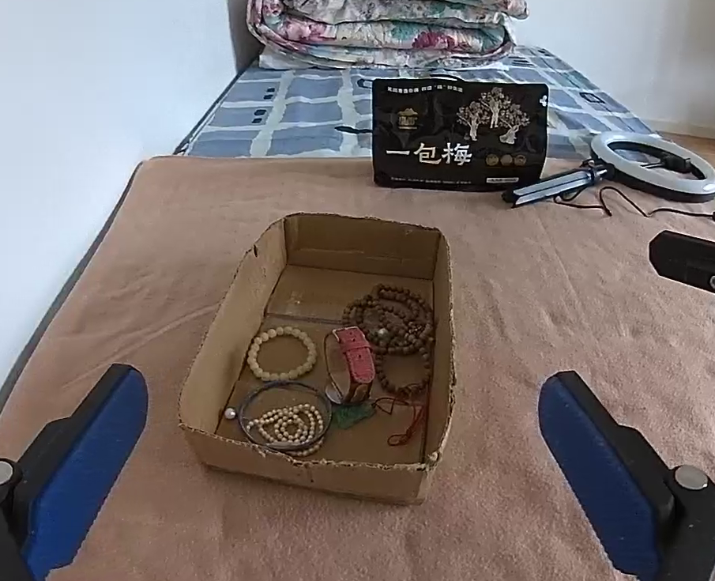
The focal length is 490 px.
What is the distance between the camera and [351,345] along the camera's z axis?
1.143 feet

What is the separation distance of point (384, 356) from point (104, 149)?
45.0 centimetres

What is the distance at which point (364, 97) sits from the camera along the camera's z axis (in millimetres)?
989

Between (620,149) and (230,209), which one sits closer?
(230,209)

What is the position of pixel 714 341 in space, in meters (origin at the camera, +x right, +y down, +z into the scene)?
(0.378, 0.066, 0.415)

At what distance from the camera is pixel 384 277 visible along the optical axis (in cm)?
49.8

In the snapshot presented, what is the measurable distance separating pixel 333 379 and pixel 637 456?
0.32m

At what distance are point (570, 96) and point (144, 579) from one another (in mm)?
1280

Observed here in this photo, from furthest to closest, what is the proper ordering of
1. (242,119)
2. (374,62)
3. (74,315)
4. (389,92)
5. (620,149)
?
(374,62) > (242,119) > (620,149) > (389,92) > (74,315)

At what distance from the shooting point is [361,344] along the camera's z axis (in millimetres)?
350

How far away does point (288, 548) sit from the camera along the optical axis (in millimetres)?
289

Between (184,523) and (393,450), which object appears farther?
(393,450)

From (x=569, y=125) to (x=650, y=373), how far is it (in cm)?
68.1

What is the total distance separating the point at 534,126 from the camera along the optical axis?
0.59m

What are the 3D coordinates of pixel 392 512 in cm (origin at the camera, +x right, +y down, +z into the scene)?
(2.5, 15.4, 31.1)

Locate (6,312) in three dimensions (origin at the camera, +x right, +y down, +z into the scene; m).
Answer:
(-0.336, 0.032, 0.382)

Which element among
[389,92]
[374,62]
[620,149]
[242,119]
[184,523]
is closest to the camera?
[184,523]

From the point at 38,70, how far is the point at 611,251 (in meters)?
0.69

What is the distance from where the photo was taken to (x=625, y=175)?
0.67m

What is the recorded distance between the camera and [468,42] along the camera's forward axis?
116.2 cm

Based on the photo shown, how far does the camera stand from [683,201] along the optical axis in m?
0.64

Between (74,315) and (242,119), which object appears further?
(242,119)

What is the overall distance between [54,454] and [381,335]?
35.7 cm
